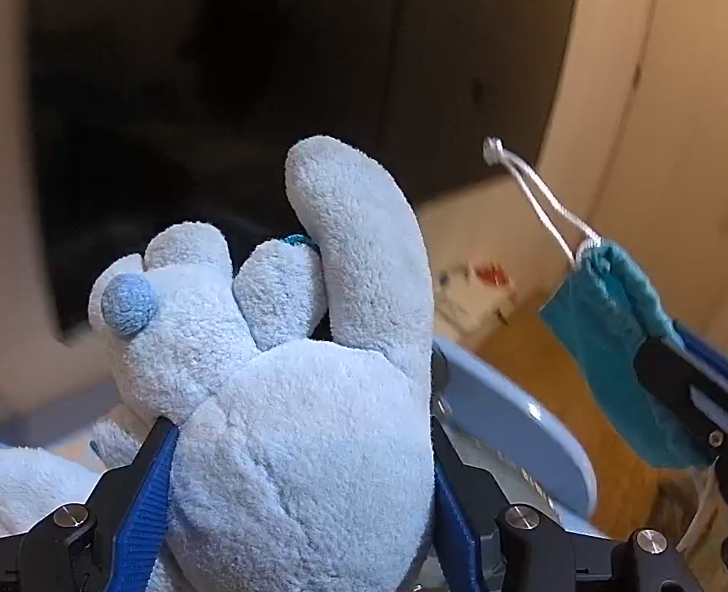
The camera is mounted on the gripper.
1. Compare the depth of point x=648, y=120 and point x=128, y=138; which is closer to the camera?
point x=128, y=138
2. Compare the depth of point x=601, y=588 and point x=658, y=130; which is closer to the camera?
point x=601, y=588
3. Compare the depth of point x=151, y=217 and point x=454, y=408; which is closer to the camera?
point x=151, y=217
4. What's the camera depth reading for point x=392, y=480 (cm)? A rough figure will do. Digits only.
9
